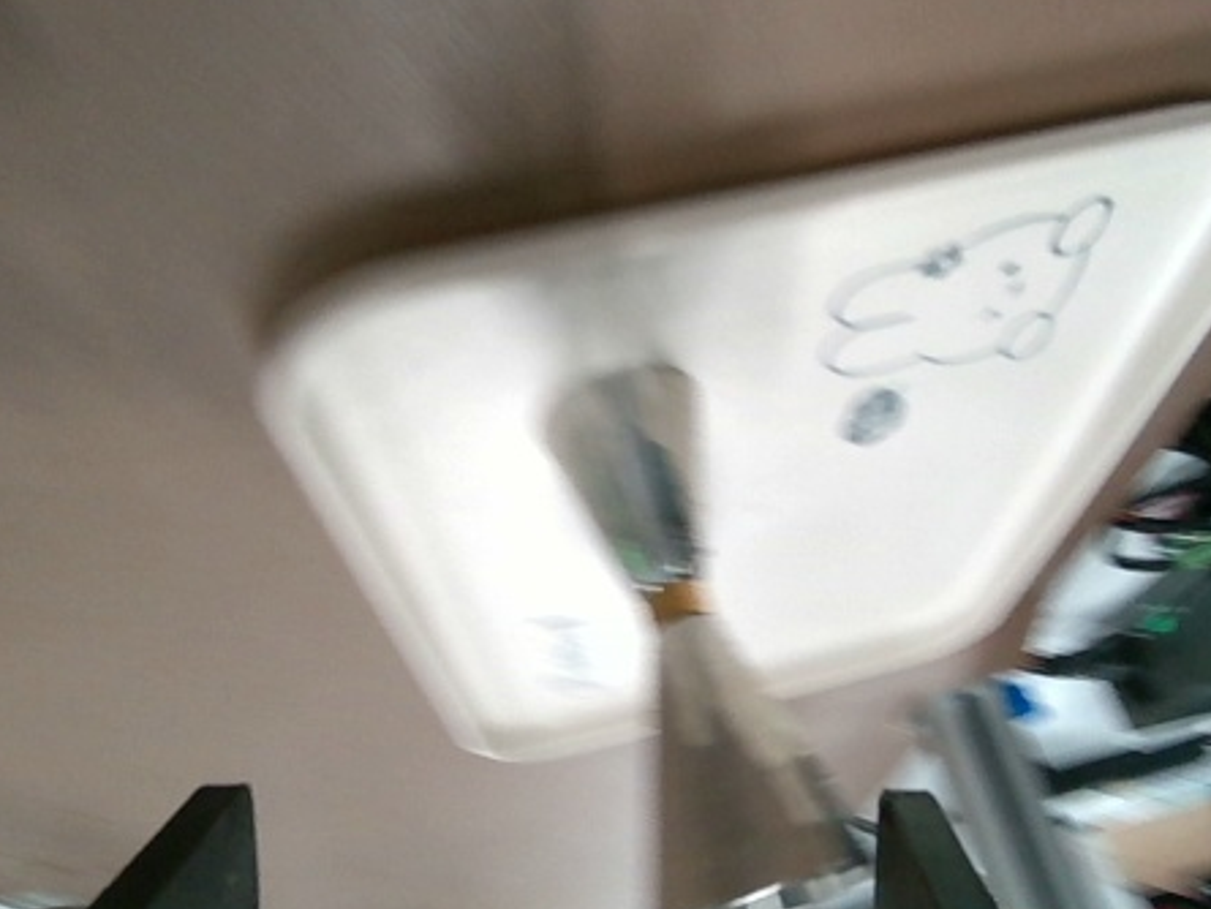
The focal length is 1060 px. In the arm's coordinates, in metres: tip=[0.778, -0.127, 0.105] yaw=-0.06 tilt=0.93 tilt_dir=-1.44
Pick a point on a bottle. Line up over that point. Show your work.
Bottle: at (689, 659)
Going straight down, the gripper lands at: (452, 352)
Gap right in the picture ≈ 0.031 m
Gap up in the picture ≈ -0.019 m
Picture right, in the arm's axes = (cos(yaw), sin(yaw)) = (cos(-0.06), sin(-0.06)) = (0.998, -0.060)
Picture up, in the arm's axes = (-sin(yaw), cos(yaw)) = (0.060, 0.998)
Move = gap right × picture right + gap up × picture up = 0.031 × (0.998, -0.060) + (-0.019) × (0.060, 0.998) = (0.030, -0.021) m
New position = tip + move = (0.778, -0.127) + (0.030, -0.021) = (0.808, -0.148) m
Length of the move = √(0.030² + (-0.021)²) = 0.037 m
Already lined up (within 0.02 m)? 0.037 ≥ 0.02, so no
